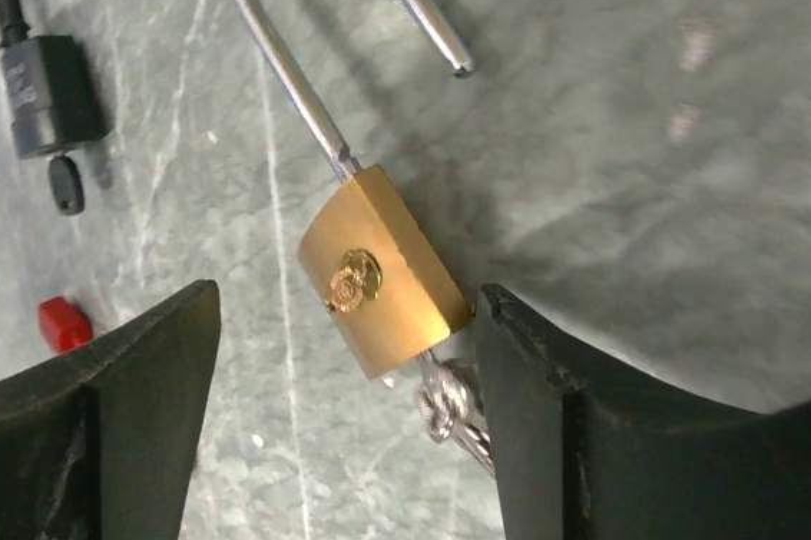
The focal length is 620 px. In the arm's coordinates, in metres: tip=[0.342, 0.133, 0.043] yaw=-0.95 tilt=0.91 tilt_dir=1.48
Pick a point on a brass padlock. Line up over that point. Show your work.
Brass padlock: pixel (389, 291)
Spot straight below the gripper: (382, 281)
Offset right in the picture ≈ 0.002 m
Offset up in the picture ≈ -0.003 m
Picture right, in the arm's axes = (cos(yaw), sin(yaw)) = (cos(-0.95), sin(-0.95)) = (0.582, -0.813)
Picture up, in the arm's axes = (-sin(yaw), cos(yaw)) = (0.813, 0.582)
Move = offset right × picture right + offset up × picture up = 0.002 × (0.582, -0.813) + (-0.003) × (0.813, 0.582) = (-0.001, -0.003) m
Goal = tip + move = (0.342, 0.133) + (-0.001, -0.003) = (0.341, 0.130) m
Distance to move = √((-0.001)² + (-0.003)²) = 0.003 m
Lined up to begin with (within 0.02 m)? 0.003 < 0.02, so yes
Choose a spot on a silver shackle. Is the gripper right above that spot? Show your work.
Silver shackle: pixel (417, 2)
Spot straight below the gripper: (382, 281)
Offset right in the picture ≈ -0.003 m
Offset up in the picture ≈ 0.066 m
Picture right, in the arm's axes = (cos(yaw), sin(yaw)) = (cos(-0.95), sin(-0.95)) = (0.582, -0.813)
Picture up, in the arm's axes = (-sin(yaw), cos(yaw)) = (0.813, 0.582)
Move = offset right × picture right + offset up × picture up = -0.003 × (0.582, -0.813) + 0.066 × (0.813, 0.582) = (0.052, 0.041) m
Goal = tip + move = (0.342, 0.133) + (0.052, 0.041) = (0.394, 0.174) m
Distance to move = √(0.052² + 0.041²) = 0.066 m
Lined up (within 0.02 m)? 0.066 ≥ 0.02, so no
